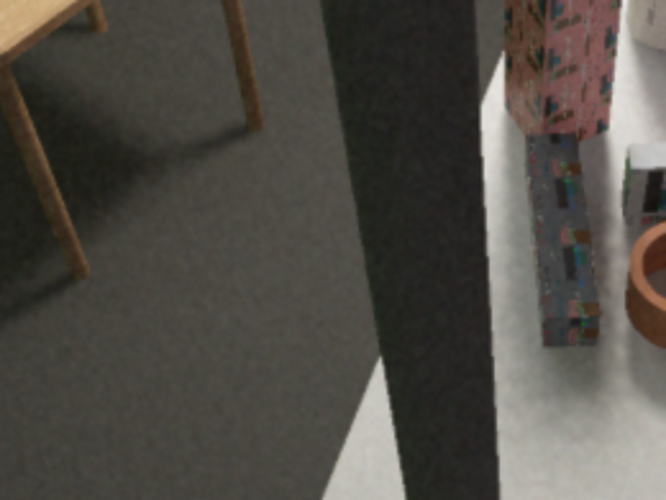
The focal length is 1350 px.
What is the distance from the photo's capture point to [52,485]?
5.958 ft

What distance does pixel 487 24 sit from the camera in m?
2.297

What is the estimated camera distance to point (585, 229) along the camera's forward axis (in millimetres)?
1052

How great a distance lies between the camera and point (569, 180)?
42.72 inches

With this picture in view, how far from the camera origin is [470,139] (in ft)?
1.442

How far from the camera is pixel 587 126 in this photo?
1.152 m

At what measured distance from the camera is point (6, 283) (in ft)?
6.698

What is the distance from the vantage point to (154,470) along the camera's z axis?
1.816 metres

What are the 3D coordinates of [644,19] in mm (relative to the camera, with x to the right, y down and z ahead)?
(279, -206, 1202)

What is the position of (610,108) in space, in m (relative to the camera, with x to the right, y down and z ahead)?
(0.238, -0.120, 1.147)

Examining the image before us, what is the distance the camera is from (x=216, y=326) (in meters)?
1.955
